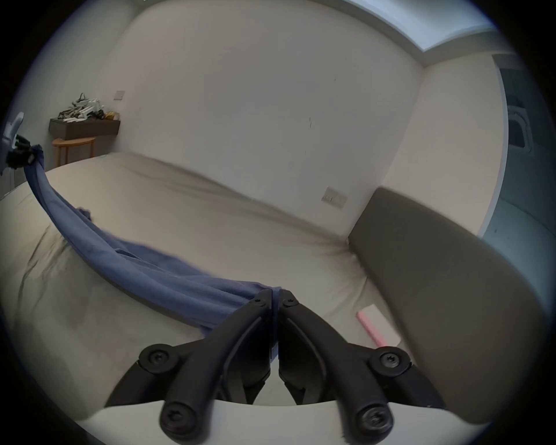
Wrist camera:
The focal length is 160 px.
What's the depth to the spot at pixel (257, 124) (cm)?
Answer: 93.5 centimetres
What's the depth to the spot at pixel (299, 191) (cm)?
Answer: 111.4 centimetres
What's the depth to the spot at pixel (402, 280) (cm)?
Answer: 57.8 centimetres
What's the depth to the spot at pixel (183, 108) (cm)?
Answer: 86.0 centimetres
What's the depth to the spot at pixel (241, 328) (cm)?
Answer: 6.7 centimetres
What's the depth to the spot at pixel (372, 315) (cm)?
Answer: 53.0 centimetres
